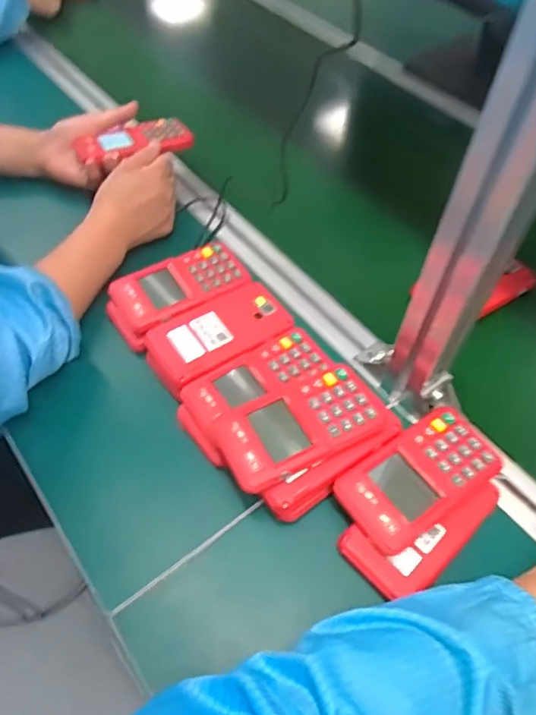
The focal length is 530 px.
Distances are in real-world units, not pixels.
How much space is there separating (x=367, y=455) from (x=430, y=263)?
0.157 m

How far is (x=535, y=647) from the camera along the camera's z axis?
324mm

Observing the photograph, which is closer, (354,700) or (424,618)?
(354,700)

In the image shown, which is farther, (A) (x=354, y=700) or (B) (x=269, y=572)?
(B) (x=269, y=572)

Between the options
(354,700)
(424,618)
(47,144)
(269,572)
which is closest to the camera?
(354,700)

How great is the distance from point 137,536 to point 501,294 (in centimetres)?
44.4

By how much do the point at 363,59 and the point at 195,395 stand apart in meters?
0.674

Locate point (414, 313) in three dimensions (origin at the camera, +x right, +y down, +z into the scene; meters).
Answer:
(0.113, -0.034, 0.411)

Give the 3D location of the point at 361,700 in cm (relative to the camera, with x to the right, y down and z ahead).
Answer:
(5.1, 18.7, 28.9)

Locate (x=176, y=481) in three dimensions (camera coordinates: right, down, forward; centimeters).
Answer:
(-8.5, 11.6, 49.4)

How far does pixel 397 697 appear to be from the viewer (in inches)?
11.58

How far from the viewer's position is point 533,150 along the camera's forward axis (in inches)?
10.69

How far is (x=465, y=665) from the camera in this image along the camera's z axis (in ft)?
1.013

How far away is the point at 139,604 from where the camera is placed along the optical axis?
1.266ft

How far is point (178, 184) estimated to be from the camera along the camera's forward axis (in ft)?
2.079

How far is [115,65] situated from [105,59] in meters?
0.029

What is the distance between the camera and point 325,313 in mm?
552

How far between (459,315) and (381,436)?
11.8cm

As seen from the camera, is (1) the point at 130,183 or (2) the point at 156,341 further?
(1) the point at 130,183

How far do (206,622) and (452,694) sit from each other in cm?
17.2

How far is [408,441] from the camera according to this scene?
0.433m

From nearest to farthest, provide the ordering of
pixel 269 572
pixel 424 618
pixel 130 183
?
pixel 424 618 → pixel 269 572 → pixel 130 183

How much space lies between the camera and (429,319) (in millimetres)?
398
